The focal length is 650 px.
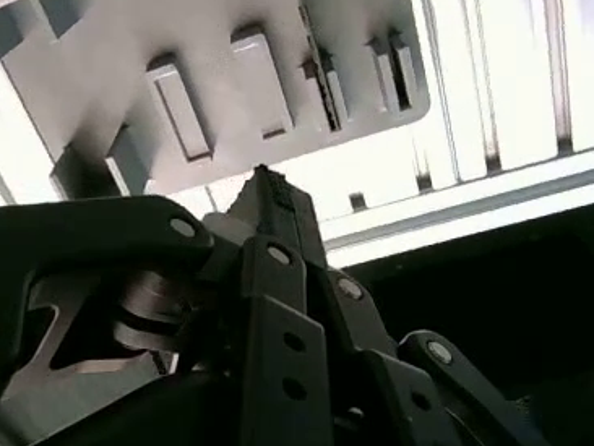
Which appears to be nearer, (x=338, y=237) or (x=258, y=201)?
(x=258, y=201)

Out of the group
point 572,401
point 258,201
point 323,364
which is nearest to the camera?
point 323,364

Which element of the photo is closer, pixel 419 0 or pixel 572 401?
pixel 419 0

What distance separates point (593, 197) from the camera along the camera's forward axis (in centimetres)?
39.8

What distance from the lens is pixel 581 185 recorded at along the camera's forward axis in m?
0.40

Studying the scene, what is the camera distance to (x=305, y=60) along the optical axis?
0.34m

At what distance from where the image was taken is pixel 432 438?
0.293 feet

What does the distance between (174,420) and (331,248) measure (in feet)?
1.09

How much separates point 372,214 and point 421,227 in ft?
0.10

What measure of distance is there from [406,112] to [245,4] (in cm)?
9.7

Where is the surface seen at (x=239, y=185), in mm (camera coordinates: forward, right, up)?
(384, -35, 22)

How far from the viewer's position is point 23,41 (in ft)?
1.06

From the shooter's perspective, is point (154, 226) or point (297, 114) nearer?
point (154, 226)

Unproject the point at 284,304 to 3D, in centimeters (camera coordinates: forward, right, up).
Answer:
(10.8, -0.2, -1.4)

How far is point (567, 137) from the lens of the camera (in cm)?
38.4

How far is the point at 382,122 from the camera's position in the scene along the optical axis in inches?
14.21

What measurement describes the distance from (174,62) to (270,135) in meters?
0.06

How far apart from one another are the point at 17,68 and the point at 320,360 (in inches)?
11.79

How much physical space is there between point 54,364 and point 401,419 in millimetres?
56

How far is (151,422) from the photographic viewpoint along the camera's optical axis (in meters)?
0.08

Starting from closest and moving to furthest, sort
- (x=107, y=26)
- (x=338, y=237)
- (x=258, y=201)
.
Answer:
(x=258, y=201) < (x=107, y=26) < (x=338, y=237)

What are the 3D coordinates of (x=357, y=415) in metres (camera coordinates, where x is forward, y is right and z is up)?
(0.100, 0.009, -0.030)

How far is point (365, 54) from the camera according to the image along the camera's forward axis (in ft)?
1.12
